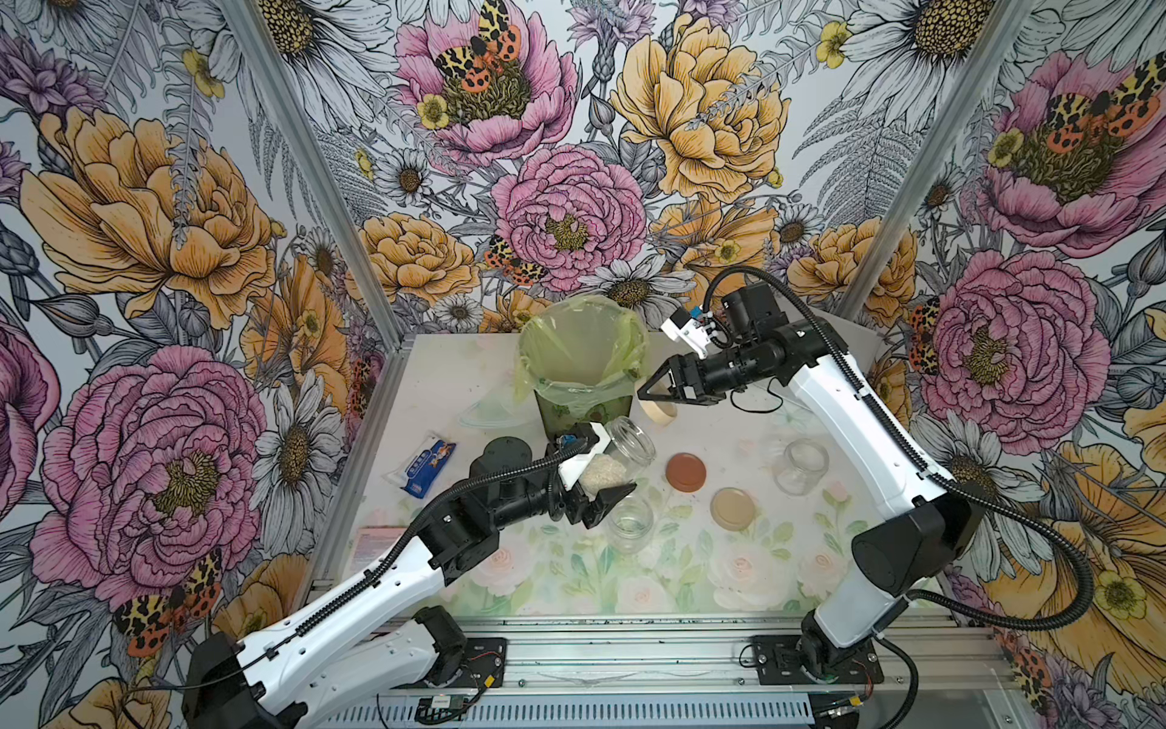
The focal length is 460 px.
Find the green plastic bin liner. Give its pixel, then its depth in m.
(585, 354), 0.938 m
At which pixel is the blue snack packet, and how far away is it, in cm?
(419, 469), 95.1 cm
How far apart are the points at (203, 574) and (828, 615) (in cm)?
88.8
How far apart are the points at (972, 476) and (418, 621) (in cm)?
95.8
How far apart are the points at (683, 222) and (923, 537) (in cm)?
77.8
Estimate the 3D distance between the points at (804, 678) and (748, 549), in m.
0.215
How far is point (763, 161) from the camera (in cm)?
92.5
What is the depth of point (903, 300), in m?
1.005
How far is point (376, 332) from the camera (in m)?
1.188
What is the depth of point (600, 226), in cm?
103.2
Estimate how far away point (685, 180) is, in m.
0.955
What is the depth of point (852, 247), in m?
1.075
